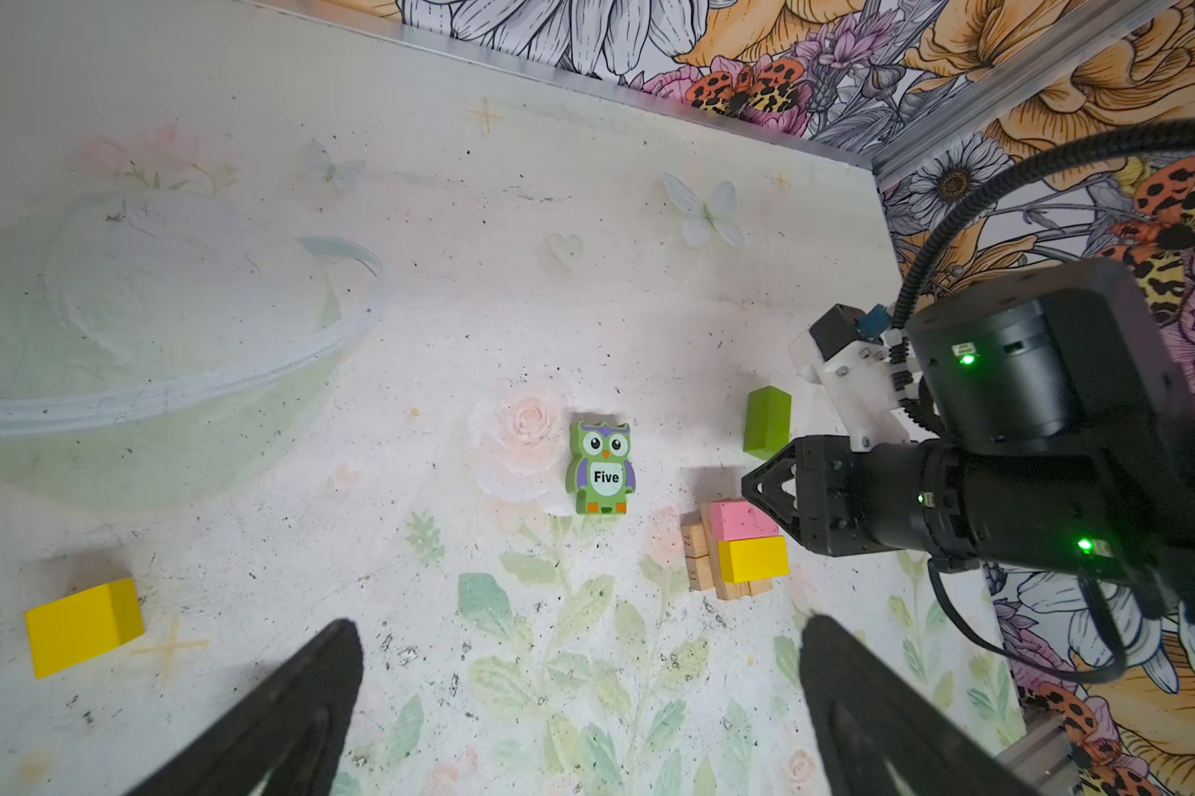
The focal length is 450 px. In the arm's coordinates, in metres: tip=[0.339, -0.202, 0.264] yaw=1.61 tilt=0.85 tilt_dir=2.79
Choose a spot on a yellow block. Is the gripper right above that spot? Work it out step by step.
Yellow block: at (752, 559)
Going straight down, the gripper lands at: (434, 575)
Error right in the picture ≈ 0.242 m
Error up in the picture ≈ 0.006 m
Picture right, in the arm's axes = (cos(yaw), sin(yaw)) = (cos(1.61), sin(1.61)) = (-0.039, 0.999)
Picture up, in the arm's axes = (-sin(yaw), cos(yaw)) = (-0.999, -0.039)
Move = error right · picture right + error up · picture up = 0.242 · (-0.039, 0.999) + 0.006 · (-0.999, -0.039) = (-0.015, 0.242) m
Goal = tip + move = (0.339, -0.202) + (-0.015, 0.242) = (0.324, 0.040) m
Length of the move = √((-0.015)² + 0.242²) = 0.242 m
Lined up (within 0.02 m)? 0.242 ≥ 0.02, so no
